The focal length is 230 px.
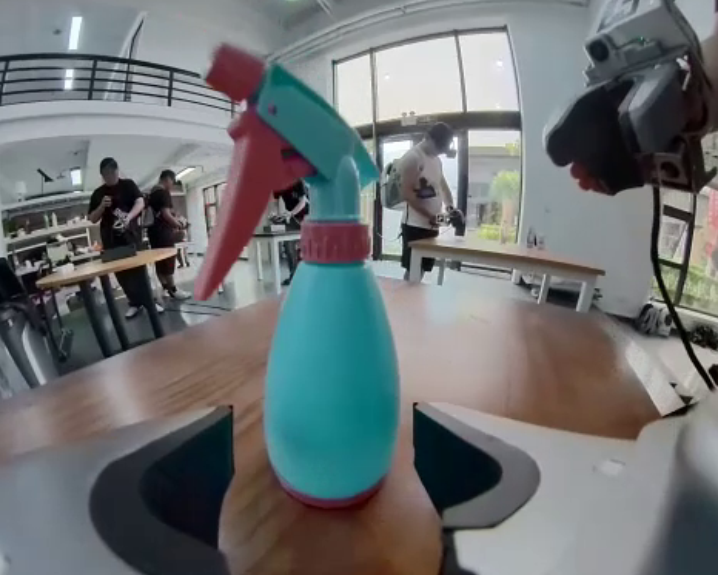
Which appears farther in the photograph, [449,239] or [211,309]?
[211,309]

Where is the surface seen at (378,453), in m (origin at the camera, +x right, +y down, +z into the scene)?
(0.011, 0.079, 0.097)

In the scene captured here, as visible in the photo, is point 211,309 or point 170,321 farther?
point 211,309

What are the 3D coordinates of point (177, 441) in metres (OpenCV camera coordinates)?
(-0.061, 0.054, 0.056)

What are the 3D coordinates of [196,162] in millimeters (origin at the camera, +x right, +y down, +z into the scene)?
(-3622, -2913, 4191)

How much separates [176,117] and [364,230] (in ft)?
14.236

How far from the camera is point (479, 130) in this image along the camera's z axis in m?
3.276

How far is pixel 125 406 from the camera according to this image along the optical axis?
0.436 feet

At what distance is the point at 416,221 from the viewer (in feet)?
5.605

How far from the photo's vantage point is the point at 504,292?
2.903 meters

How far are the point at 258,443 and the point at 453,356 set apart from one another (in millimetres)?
220

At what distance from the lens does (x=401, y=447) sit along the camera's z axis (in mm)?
145

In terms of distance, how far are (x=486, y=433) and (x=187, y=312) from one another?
263.8 cm

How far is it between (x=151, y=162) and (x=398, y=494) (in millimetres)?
5834

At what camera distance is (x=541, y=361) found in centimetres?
24.2

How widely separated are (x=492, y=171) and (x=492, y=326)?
4215mm

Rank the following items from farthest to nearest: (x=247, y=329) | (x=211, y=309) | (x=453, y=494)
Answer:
1. (x=211, y=309)
2. (x=247, y=329)
3. (x=453, y=494)

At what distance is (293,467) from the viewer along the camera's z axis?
9.1cm

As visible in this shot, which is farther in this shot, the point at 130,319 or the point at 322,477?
the point at 130,319

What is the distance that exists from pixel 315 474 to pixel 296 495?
0.106ft

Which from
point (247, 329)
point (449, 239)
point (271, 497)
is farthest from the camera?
point (449, 239)

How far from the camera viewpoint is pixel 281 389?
0.288 feet

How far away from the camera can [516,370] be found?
0.752 feet
